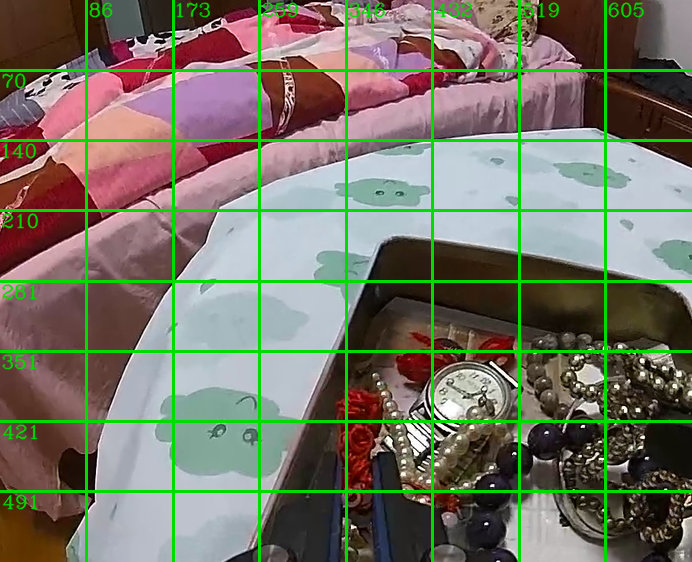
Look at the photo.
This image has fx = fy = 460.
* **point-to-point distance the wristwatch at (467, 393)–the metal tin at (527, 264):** 67mm
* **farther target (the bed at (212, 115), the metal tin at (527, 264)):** The bed
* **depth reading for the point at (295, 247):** 280mm
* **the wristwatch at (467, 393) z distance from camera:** 173mm
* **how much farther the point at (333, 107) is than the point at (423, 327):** 708mm
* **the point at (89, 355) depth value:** 669mm
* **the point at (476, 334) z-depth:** 215mm
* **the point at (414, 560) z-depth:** 74mm
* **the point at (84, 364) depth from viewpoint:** 667mm
